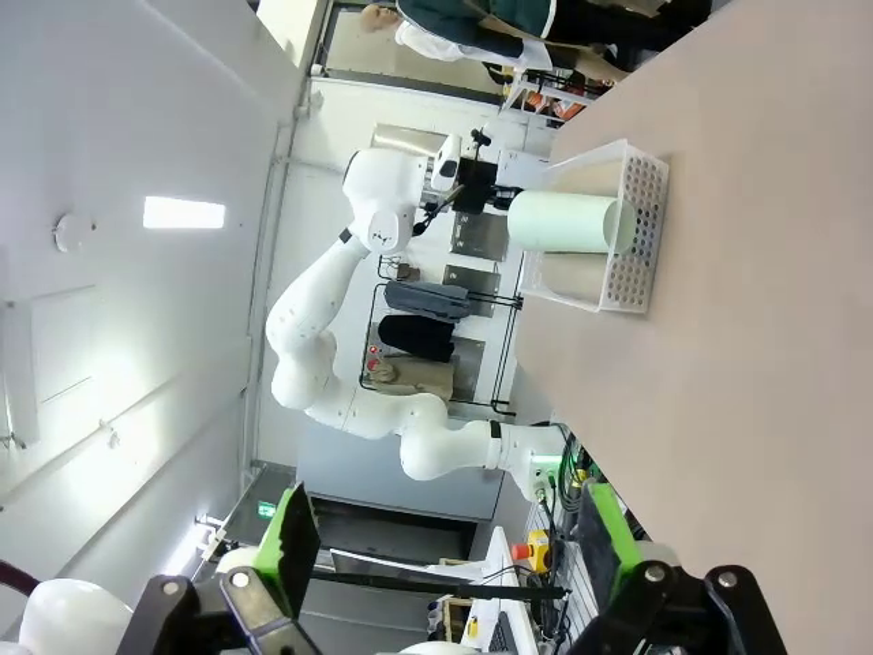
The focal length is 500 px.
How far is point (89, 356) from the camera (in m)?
1.745
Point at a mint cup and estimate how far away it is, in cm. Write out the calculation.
Position in the image: (565, 220)
Endpoints: (570, 253), (574, 194)
Apparent span = sqrt((574 - 570)**2 + (253 - 194)**2) = 59 px
Physical span ~ 7.3 cm
Depth = focal length * physical span / apparent span = 500 * 7.3 / 59 = 61.9 cm
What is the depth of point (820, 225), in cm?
28.8
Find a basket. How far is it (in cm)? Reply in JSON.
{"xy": [636, 246], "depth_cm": 55.1}
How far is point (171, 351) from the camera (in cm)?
258.9
